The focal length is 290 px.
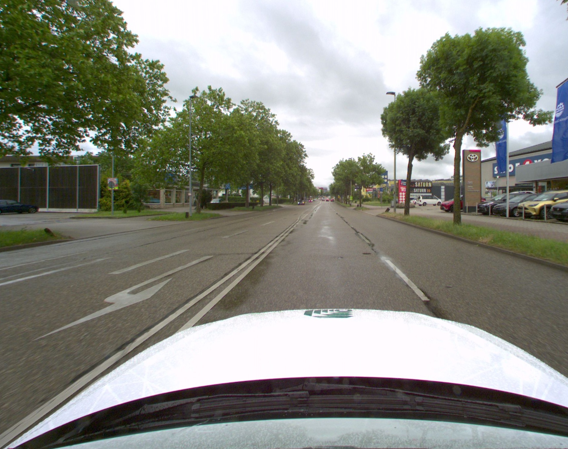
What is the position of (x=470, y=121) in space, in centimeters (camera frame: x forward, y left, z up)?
(1127, -796, 431)

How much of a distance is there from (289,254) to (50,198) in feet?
121

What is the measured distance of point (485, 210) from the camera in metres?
20.3

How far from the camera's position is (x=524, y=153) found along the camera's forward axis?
173ft

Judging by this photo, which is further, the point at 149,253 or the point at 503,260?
the point at 149,253

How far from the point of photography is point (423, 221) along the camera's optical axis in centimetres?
1472

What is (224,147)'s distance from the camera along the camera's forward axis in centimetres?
2669

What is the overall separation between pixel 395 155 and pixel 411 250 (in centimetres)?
1715

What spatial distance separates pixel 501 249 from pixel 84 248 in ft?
44.3

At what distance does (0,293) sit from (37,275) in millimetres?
1417

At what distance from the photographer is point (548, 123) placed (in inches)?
361

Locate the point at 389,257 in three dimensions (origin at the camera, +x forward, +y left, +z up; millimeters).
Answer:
(7321, -2715, -832)

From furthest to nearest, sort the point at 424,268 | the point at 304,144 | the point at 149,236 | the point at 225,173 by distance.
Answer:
the point at 304,144 > the point at 225,173 > the point at 149,236 > the point at 424,268

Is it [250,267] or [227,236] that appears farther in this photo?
[227,236]

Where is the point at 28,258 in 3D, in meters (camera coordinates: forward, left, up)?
(9.90, 7.34, -0.93)

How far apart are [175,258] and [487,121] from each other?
12673 mm

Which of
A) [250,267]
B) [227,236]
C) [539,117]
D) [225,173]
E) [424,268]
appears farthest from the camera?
[225,173]

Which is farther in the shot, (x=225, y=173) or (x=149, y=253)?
(x=225, y=173)

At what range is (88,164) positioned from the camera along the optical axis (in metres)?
34.8

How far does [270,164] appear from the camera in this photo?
42.5 meters

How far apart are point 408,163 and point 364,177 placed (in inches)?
879

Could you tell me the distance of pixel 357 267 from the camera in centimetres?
664

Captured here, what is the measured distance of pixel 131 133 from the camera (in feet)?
51.9
